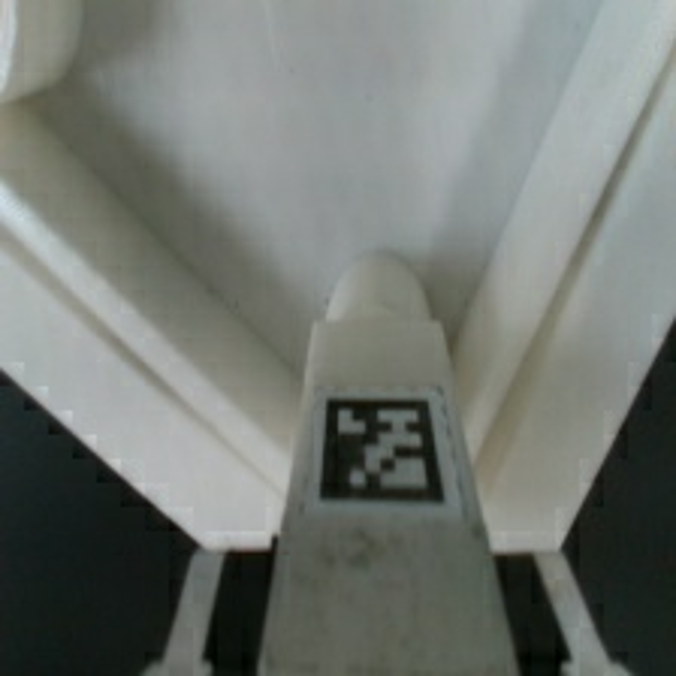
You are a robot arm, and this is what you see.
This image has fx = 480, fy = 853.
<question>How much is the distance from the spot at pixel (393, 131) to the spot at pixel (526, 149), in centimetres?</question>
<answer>It's about 3.5 centimetres.</answer>
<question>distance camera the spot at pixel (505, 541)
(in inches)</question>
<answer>Around 4.9 inches.</answer>
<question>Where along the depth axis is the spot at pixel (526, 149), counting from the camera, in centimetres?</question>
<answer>Close to 12.7 centimetres.</answer>
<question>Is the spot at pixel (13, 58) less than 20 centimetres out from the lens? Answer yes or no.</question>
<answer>yes</answer>
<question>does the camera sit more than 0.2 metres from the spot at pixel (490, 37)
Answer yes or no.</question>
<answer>no</answer>
